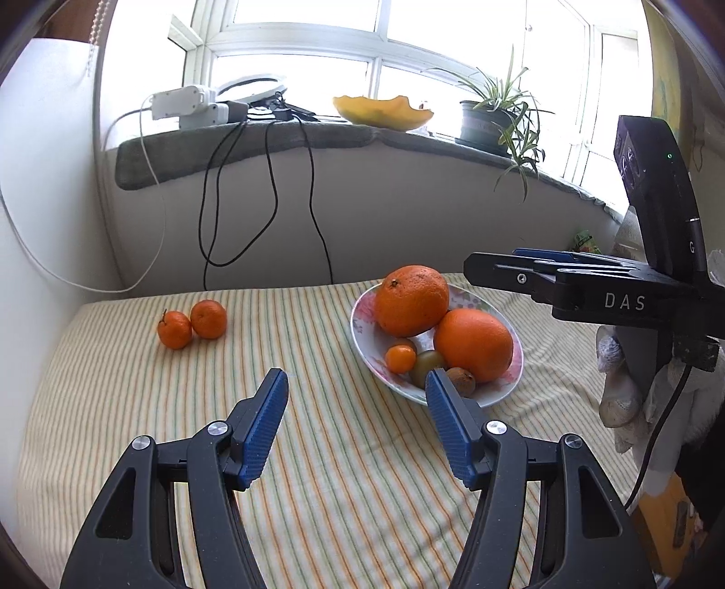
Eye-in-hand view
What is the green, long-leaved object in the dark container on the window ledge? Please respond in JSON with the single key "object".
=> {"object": "potted plant"}
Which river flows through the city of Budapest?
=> The Danube
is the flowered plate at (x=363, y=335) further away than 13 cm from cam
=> yes
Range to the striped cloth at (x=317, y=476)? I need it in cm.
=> 16.5 cm
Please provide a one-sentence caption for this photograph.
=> Robotic grippers are positioned around a fabric-covered table holding fruit beside a bright window.
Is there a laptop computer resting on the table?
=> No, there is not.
